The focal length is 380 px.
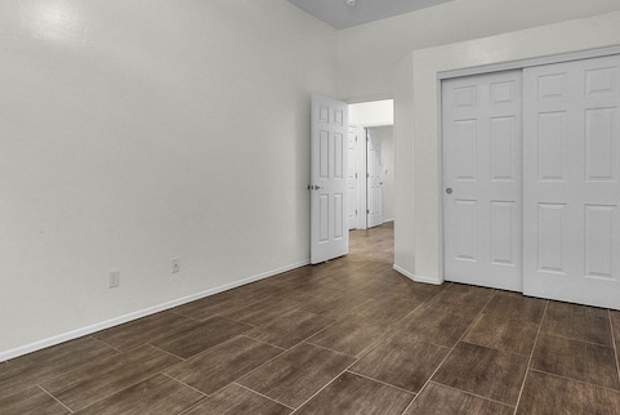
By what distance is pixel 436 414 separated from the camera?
181 cm

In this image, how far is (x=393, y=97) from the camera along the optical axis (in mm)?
4503

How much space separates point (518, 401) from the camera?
192 centimetres

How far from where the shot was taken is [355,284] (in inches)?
156

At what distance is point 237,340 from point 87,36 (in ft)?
7.90

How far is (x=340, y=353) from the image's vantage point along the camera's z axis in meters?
2.42

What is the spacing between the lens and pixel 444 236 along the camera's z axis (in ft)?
13.1

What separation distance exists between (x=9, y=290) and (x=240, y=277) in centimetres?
199

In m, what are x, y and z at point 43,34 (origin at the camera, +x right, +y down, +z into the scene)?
(-1.76, -1.15, 2.39)

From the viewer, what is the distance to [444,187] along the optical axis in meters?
3.96

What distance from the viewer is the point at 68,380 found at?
2.12m

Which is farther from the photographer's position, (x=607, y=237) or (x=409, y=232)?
(x=409, y=232)

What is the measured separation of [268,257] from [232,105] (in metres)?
1.71

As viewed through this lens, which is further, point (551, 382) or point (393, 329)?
point (393, 329)

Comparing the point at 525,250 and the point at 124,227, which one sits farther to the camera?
the point at 525,250

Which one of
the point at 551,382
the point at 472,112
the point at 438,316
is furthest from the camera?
the point at 472,112

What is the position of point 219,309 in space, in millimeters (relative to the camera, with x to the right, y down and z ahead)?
(-774, 871, 3237)

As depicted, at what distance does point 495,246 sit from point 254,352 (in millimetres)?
2589

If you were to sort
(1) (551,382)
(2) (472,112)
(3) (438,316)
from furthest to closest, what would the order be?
(2) (472,112) → (3) (438,316) → (1) (551,382)

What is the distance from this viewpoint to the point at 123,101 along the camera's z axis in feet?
9.31

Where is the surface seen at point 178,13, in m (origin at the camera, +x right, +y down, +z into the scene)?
(-1.15, -1.70, 3.19)

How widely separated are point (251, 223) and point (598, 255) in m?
3.16

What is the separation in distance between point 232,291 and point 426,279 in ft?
6.51
